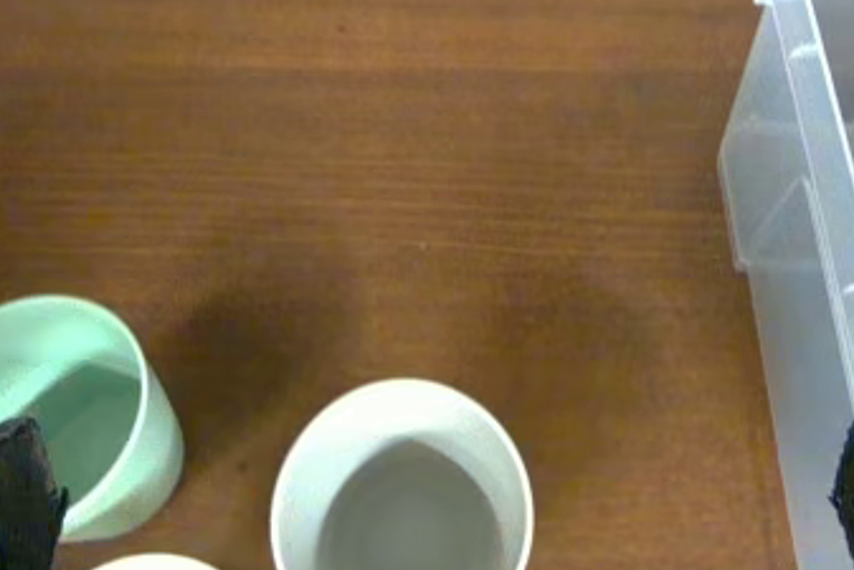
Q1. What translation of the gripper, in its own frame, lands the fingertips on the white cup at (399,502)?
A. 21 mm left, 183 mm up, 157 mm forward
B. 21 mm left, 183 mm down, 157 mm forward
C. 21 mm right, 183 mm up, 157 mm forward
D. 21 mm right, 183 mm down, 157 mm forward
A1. B. 21 mm left, 183 mm down, 157 mm forward

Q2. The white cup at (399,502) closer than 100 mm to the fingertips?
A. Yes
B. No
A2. B. No

